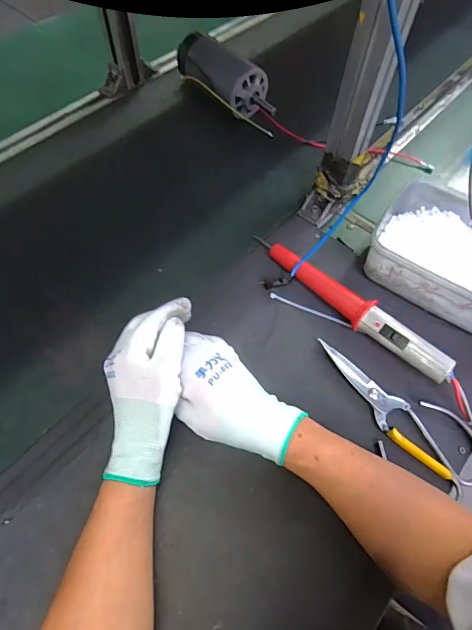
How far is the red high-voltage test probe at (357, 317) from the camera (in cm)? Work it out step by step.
Endpoints: (256, 239), (455, 367)
True size ≈ 28.5 cm
Size in pixels = sqrt((455 - 256)^2 + (367 - 239)^2) = 237 px
Focal length ≈ 390 px
Distance from the camera = focal length * true size / size in pixels = 390 * 28.5 / 237 = 46.9 cm
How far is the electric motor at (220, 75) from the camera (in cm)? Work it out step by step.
Endpoints: (178, 46), (275, 110)
True size ≈ 19.9 cm
Size in pixels = sqrt((275 - 178)^2 + (110 - 46)^2) = 116 px
Distance from the camera = focal length * true size / size in pixels = 390 * 19.9 / 116 = 66.9 cm
